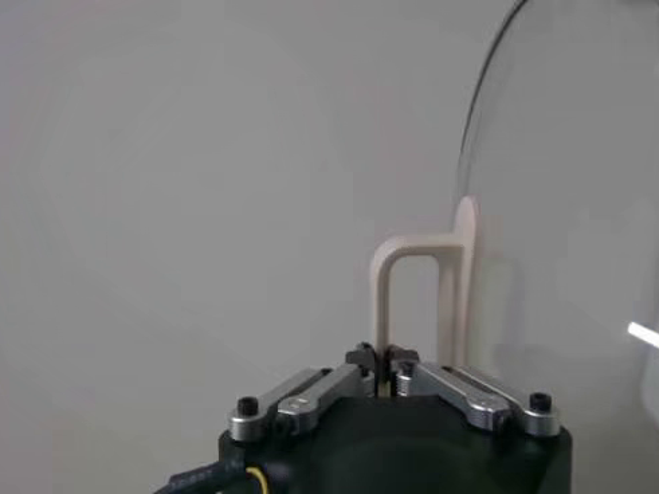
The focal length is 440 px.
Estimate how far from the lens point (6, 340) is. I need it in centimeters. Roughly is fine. 70 cm, roughly.
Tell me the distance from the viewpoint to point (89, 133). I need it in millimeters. The camera is 585 mm from point (89, 133).
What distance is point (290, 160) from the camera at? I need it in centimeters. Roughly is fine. 55 cm or so.
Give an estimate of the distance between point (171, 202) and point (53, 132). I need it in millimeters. Roughly 175 mm in a straight line.
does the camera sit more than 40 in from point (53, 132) no
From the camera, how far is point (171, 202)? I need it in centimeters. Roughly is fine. Looks like 59 cm.
